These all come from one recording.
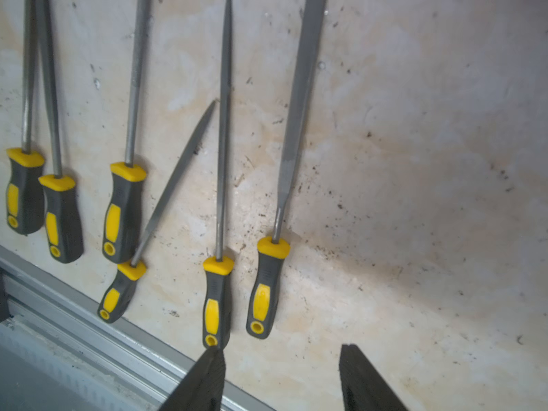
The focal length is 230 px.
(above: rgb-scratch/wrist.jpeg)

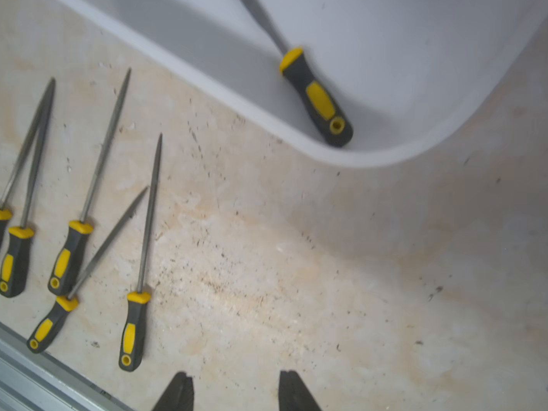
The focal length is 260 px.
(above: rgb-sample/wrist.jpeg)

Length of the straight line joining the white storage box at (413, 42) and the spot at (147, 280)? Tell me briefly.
It's about 23.1 cm.
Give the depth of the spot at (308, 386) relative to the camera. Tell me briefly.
Estimated at 19.2 cm.
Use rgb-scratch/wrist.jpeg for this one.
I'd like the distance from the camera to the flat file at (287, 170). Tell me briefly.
About 11.1 cm.
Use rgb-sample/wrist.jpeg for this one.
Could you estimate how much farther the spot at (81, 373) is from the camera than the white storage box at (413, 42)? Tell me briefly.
It's 4.2 cm deeper.
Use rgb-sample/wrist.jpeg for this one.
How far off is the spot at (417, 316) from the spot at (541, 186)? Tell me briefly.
Straight line: 9.7 cm.
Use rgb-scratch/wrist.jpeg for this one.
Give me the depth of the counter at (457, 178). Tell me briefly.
The camera is 9.0 cm from the counter at (457, 178).
